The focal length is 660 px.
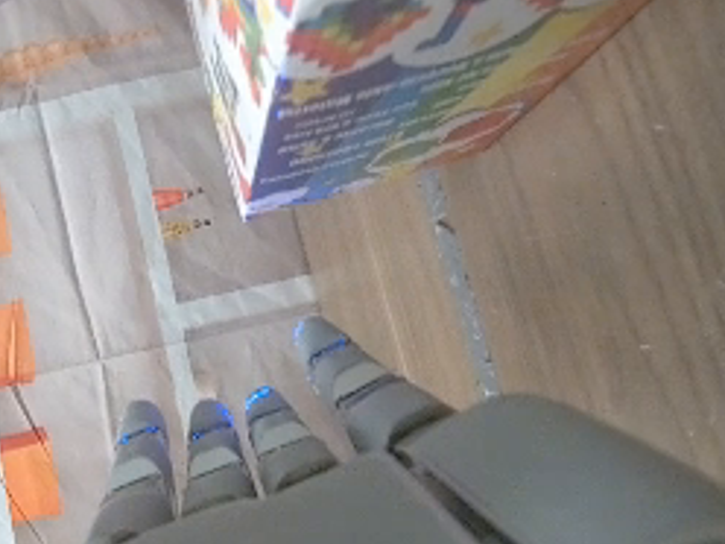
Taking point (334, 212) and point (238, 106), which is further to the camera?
point (334, 212)

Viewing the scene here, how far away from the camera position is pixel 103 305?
19.25 inches

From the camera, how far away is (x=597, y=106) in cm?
19.2

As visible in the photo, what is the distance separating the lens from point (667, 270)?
0.181 m

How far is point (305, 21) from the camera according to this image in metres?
0.114

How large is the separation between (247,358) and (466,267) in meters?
0.273

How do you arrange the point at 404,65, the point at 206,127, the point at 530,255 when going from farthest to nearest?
1. the point at 206,127
2. the point at 530,255
3. the point at 404,65

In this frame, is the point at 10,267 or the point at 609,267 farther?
the point at 10,267

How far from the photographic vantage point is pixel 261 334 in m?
0.517

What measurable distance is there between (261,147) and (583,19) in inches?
2.84

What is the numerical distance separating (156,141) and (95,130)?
0.170 ft

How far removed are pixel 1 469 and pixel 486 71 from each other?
442mm

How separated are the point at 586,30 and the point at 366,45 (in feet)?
0.208

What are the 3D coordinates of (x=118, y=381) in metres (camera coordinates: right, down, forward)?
(-0.190, 0.078, 0.479)

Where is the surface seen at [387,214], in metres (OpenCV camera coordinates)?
(0.008, -0.025, 0.347)

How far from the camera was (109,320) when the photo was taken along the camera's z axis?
48.7cm

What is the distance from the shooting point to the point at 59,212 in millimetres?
496

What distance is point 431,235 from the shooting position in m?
0.303

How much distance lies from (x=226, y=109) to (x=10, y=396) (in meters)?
0.377

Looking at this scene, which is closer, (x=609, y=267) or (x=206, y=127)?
(x=609, y=267)

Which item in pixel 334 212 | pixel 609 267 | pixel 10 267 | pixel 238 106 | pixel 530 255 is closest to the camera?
pixel 238 106

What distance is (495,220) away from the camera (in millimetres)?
251

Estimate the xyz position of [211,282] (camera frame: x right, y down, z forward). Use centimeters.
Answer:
(-12.2, 0.7, 51.6)
